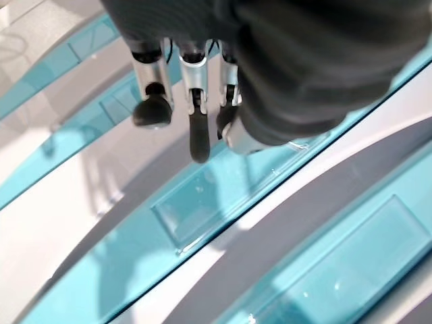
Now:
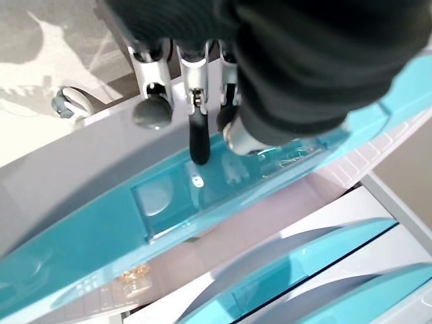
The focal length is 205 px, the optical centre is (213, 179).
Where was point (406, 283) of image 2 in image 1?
out of view
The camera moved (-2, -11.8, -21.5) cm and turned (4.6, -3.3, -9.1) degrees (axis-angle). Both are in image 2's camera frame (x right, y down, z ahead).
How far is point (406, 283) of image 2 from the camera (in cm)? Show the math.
In image 1: out of view, so can't triangulate
Depth ≈ 22.0 cm
